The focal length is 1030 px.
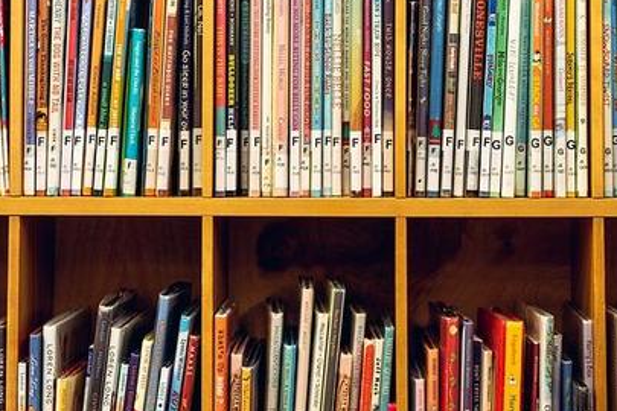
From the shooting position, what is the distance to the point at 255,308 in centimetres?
174

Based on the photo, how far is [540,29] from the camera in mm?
1475

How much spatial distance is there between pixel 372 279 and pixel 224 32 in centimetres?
52

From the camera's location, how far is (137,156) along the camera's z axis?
4.80ft

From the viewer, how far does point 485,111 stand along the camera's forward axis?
4.84ft

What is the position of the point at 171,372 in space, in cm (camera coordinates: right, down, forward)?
(-19, 23, 142)

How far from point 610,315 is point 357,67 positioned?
506 mm

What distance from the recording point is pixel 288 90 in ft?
4.80

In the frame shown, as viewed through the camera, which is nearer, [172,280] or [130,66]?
[130,66]

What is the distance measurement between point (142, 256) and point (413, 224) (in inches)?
18.1

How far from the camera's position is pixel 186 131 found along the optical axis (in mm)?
1466

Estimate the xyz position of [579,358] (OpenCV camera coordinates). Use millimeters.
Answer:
(382, 217, 1501)

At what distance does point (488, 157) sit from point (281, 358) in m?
0.41

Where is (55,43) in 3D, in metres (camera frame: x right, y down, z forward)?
(-0.36, -0.23, 1.44)

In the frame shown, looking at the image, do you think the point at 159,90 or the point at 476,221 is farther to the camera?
the point at 476,221

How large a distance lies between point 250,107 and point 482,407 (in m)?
0.53

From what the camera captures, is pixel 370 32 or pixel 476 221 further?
pixel 476 221

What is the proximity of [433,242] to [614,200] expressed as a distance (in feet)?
1.16

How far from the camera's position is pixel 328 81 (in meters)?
1.46

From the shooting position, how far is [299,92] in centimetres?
146

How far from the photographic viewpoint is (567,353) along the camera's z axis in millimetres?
1571
